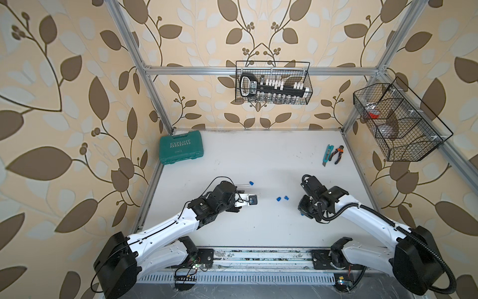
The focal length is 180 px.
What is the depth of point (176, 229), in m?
0.499
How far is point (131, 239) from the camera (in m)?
0.444
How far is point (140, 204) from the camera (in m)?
0.951
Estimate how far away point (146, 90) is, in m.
1.000
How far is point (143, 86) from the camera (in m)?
0.977
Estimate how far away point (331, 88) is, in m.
1.027
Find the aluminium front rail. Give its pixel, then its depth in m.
(230, 259), 0.766 m
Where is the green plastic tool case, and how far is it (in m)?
(175, 147), 1.074 m
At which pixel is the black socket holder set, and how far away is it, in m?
(249, 86), 0.863 m
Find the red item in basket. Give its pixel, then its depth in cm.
(374, 113), 82.0 cm
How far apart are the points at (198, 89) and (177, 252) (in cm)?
80.3
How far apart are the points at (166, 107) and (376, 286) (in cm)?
133.3
